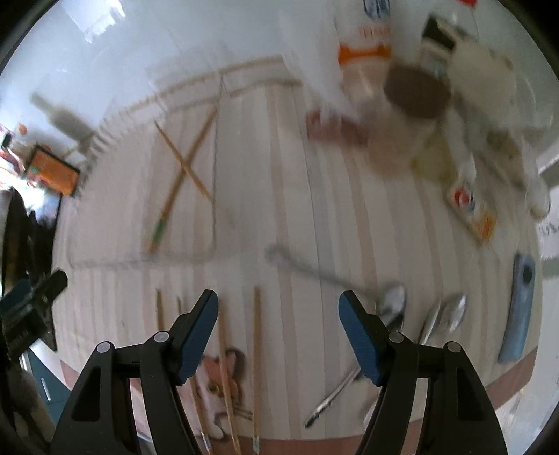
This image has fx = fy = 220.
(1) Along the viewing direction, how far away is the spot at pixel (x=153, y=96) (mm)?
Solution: ~244 millimeters.
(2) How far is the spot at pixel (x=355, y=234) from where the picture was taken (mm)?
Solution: ~198 millimeters.
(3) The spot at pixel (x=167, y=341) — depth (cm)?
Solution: ~6.7 centimeters.
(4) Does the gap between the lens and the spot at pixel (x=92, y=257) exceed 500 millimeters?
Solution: Nope.
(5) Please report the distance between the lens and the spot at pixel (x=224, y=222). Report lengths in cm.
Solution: ~22.2 centimeters.
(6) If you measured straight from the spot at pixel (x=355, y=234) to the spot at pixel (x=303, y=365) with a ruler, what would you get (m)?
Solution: ~0.135 meters.
